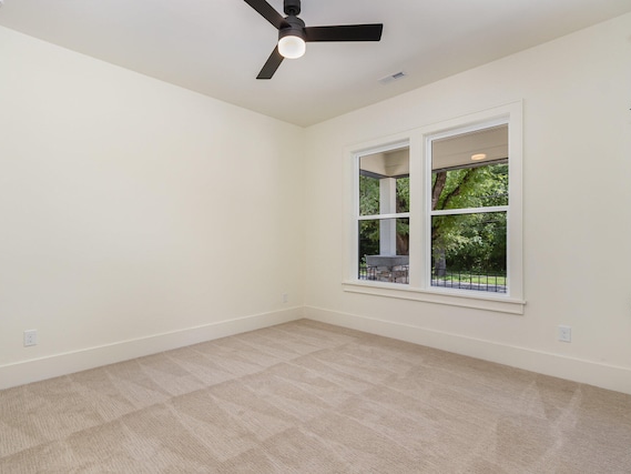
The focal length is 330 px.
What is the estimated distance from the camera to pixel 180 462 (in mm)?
1693

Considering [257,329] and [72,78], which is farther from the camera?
[257,329]

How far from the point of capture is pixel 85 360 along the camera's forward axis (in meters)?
2.89

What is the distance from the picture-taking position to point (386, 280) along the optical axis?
4.12 meters

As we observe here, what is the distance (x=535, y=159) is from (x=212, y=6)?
9.42 feet

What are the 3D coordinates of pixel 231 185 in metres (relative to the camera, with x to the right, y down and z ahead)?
(-1.03, -0.62, 4.05)

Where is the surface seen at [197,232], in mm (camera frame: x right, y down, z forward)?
(-1333, -51, 3732)

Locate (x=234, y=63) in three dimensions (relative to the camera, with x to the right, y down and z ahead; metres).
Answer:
(-0.76, -1.63, 3.11)

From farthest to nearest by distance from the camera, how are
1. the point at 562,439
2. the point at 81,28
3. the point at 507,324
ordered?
the point at 507,324, the point at 81,28, the point at 562,439

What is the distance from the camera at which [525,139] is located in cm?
300

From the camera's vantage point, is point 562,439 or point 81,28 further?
point 81,28

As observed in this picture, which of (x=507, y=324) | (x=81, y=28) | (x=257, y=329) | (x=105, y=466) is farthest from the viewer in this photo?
(x=257, y=329)

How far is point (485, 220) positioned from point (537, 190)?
525 millimetres

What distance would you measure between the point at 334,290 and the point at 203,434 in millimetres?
2781

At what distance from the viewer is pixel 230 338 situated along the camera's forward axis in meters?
3.85

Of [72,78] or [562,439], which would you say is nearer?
[562,439]

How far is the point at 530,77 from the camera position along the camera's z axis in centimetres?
297

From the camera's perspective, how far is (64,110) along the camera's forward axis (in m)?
2.82

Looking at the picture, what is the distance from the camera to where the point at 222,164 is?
3.96 meters

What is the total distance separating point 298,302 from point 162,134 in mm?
2803

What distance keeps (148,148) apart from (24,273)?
153cm

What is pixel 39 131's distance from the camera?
2.70m

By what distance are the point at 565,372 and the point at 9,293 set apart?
447cm
